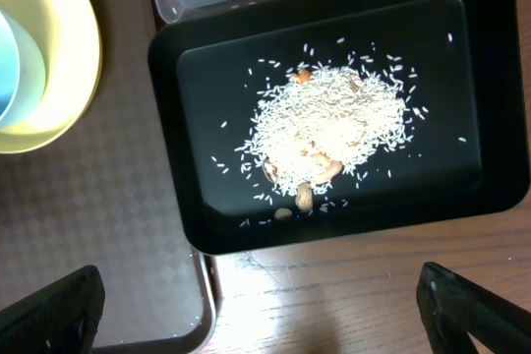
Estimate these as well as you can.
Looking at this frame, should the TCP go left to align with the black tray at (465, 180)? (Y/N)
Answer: N.
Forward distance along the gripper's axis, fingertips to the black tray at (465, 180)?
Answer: About 18.1 cm, forward only.
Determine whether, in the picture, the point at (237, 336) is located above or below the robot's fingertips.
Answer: In the picture, the point at (237, 336) is below the robot's fingertips.
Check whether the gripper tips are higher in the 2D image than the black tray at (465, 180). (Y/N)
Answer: N.
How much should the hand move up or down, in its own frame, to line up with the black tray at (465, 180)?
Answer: The gripper should go 4.8 cm down.
